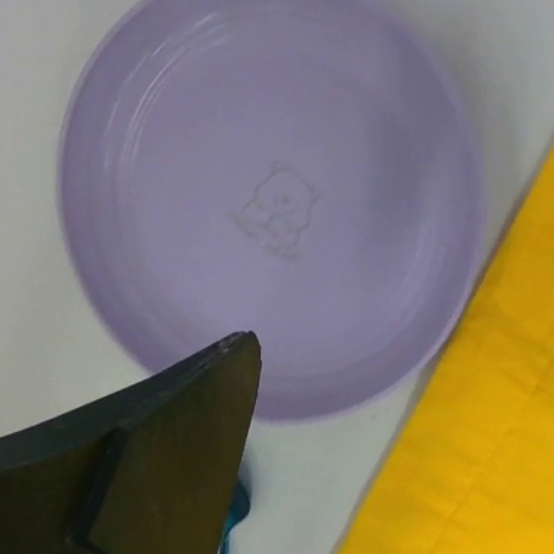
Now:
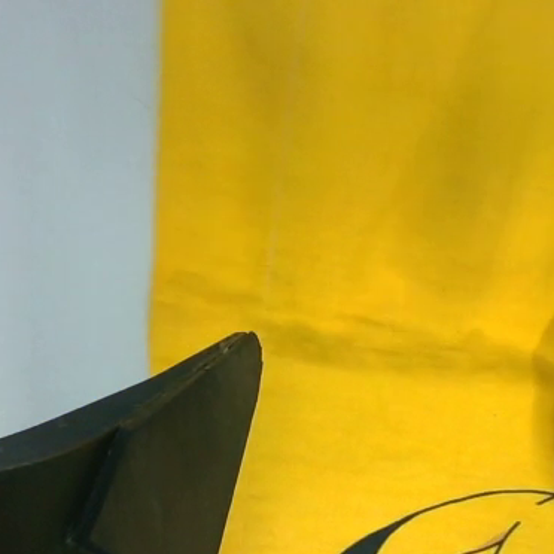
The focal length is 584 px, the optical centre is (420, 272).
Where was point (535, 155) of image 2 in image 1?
out of view
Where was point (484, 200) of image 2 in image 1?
out of view
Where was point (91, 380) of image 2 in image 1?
[281, 491]
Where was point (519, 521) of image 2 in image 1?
out of view
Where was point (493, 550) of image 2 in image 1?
out of view
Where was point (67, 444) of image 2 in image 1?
on the gripper
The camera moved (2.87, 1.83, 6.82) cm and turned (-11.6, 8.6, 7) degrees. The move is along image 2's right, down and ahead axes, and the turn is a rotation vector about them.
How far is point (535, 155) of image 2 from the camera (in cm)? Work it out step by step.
Same point in image 1: out of view, so can't triangulate
Depth ≈ 20.1 cm
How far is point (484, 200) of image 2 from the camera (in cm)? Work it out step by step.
Same point in image 1: out of view, so can't triangulate
Depth ≈ 20.8 cm
